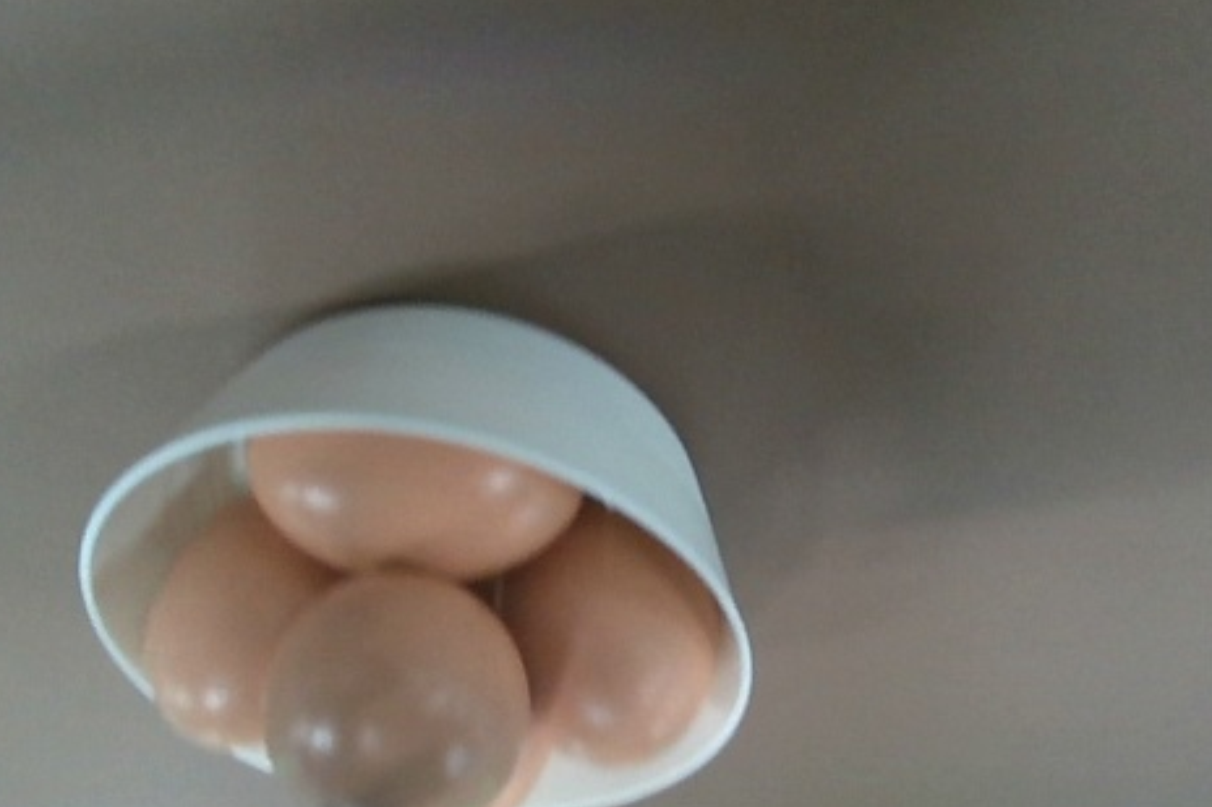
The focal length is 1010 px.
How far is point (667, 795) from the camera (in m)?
0.30
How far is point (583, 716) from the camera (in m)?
0.18
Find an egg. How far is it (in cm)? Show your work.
Position in the image: (364, 500)
Endpoints: (255, 491), (570, 518)
Apparent size = sqrt((570 - 255)^2 + (518 - 491)^2) = 316 px
Real size ≈ 5.0 cm
Depth = focal length * real size / apparent size = 1010 * 5.0 / 316 = 16.0 cm
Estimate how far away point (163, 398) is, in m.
0.20
